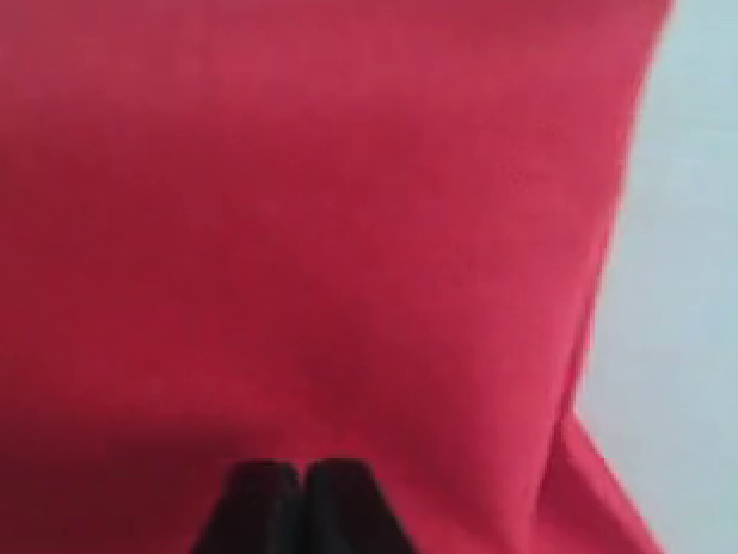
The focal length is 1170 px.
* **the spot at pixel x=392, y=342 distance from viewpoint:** 14.2cm
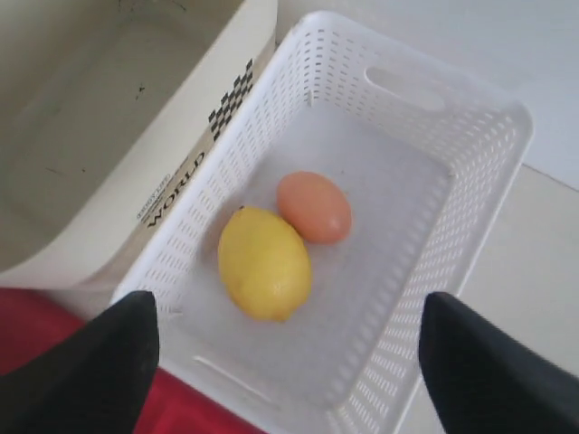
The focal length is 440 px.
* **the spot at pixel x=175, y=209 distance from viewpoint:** 22.7cm
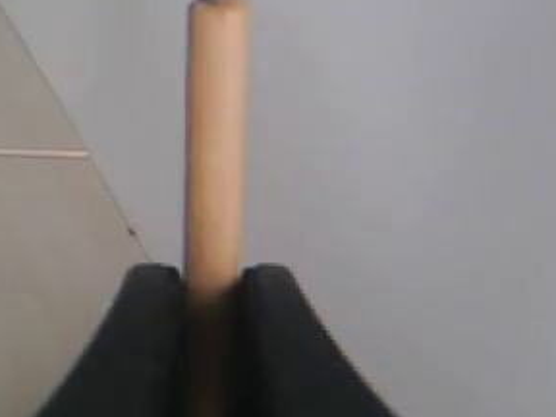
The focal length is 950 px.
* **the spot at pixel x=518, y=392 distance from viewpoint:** 46.0cm
